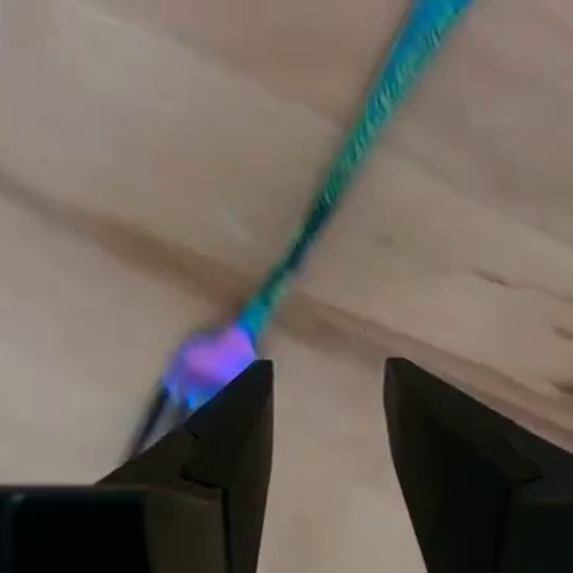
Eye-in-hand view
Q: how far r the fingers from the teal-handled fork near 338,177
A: About 0.050 metres from the teal-handled fork near 338,177.
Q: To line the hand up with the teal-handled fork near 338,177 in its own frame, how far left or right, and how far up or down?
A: Shift 0.003 metres to the right and 0.037 metres up.
